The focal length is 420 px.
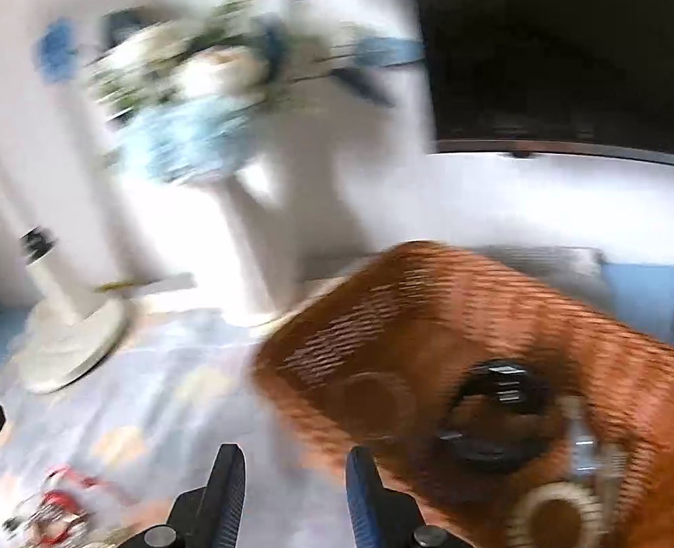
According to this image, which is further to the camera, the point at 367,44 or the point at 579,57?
the point at 367,44

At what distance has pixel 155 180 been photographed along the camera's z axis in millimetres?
291

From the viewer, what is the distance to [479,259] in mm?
320

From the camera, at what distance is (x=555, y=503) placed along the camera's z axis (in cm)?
18.8

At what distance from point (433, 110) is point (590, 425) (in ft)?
0.748

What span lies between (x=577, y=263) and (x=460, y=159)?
0.511 feet

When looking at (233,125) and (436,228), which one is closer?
(233,125)

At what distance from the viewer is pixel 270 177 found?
41.6cm

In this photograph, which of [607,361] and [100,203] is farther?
[100,203]

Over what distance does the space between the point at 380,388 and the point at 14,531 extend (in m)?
0.345

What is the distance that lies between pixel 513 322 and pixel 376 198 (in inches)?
7.26

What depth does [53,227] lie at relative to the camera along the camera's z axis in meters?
0.489

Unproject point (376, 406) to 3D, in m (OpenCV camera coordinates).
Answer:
(0.029, 0.092, 0.284)

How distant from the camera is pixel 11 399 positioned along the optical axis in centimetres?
38.2

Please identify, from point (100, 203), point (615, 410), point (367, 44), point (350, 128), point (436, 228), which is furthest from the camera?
point (100, 203)

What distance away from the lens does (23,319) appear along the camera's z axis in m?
0.552

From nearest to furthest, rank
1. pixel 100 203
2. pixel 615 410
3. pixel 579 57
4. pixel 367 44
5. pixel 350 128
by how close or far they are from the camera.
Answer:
pixel 579 57, pixel 615 410, pixel 367 44, pixel 350 128, pixel 100 203

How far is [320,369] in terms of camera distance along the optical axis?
0.989 feet

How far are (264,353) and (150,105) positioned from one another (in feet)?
0.691

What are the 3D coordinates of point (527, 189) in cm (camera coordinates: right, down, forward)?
(18.5, -8.8, 37.7)

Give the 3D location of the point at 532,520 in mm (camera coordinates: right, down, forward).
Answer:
(113, 129, 185)

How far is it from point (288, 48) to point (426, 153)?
15.6cm

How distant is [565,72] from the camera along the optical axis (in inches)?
8.61
